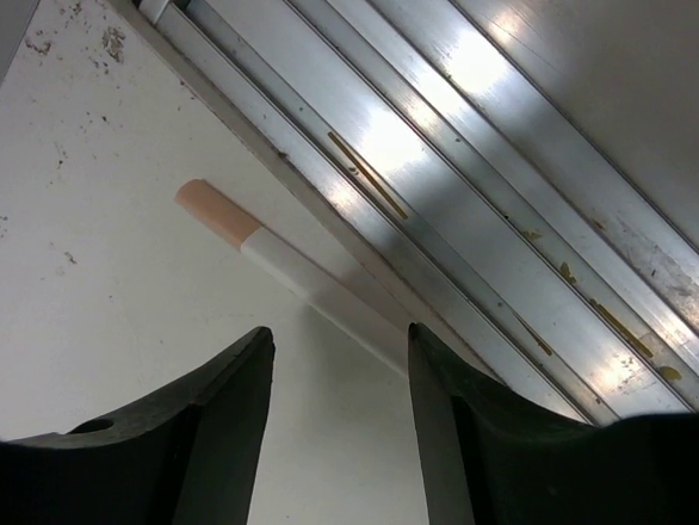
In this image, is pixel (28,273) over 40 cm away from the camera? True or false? false
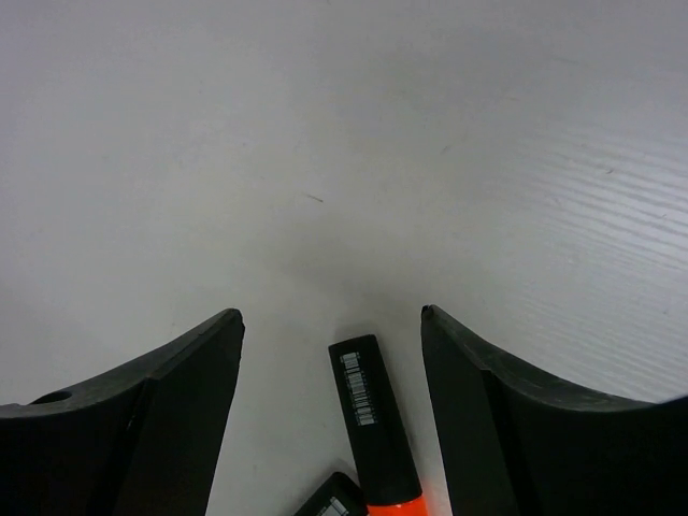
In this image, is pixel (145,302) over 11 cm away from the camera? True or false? true
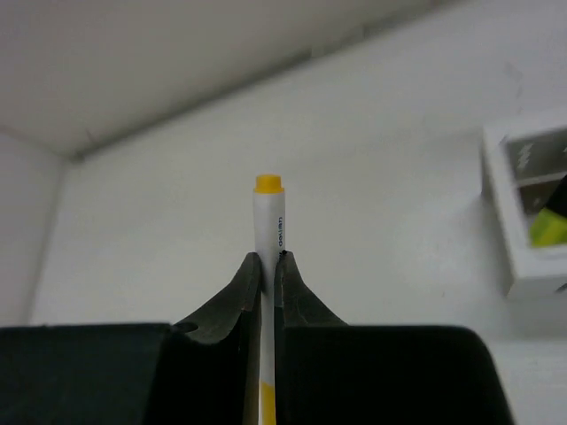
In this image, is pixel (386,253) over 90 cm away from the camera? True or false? false
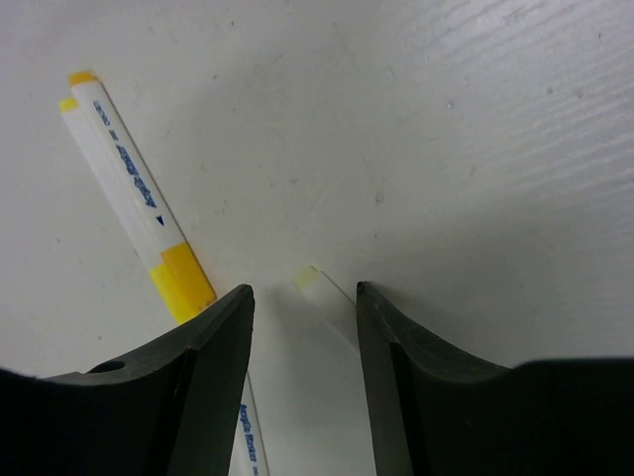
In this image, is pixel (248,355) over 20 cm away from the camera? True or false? false
